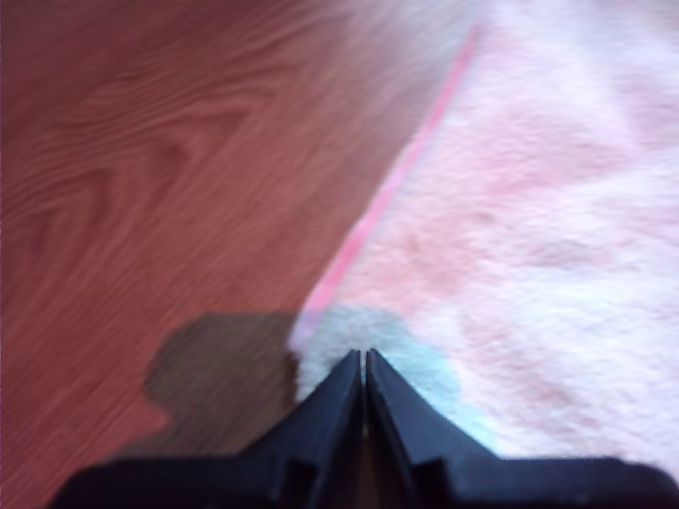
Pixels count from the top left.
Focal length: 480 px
Q: Would you say point (94, 491) is behind point (47, 453), depth-wise, from the camera's view?
[a] Yes
[b] No
A: b
Q: Depth to point (405, 274), please.
[a] 71 millimetres
[b] 105 millimetres
[c] 155 millimetres
A: c
Q: So which is further, point (75, 232) or point (16, 51)?
[a] point (16, 51)
[b] point (75, 232)
A: a
Q: What's the camera depth reading for point (528, 213)?
[a] 281 millimetres
[b] 94 millimetres
[c] 163 millimetres
A: c
Q: Compute the depth of point (450, 313) in camera coordinates.
[a] 99 millimetres
[b] 148 millimetres
A: b
